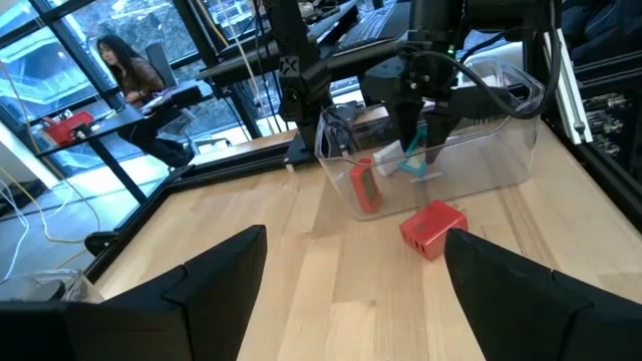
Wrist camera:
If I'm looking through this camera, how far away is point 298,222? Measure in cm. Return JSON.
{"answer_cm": 47.6}
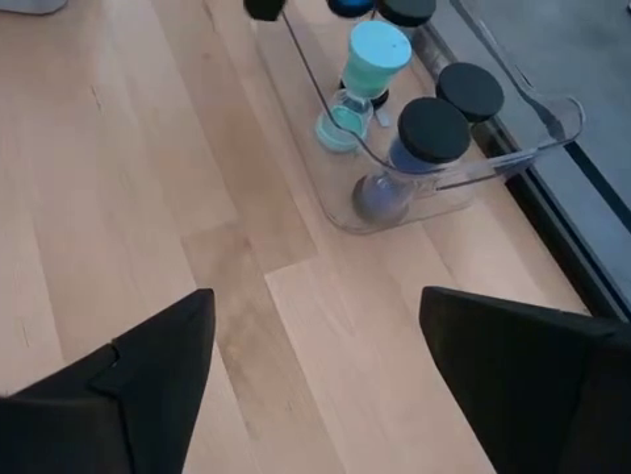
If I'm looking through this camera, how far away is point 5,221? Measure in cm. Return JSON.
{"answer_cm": 28.0}
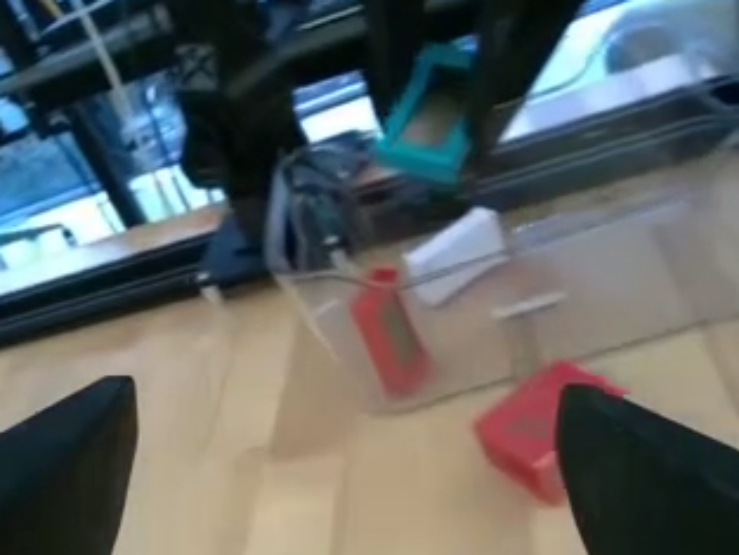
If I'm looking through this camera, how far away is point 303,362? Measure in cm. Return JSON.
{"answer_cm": 50.2}
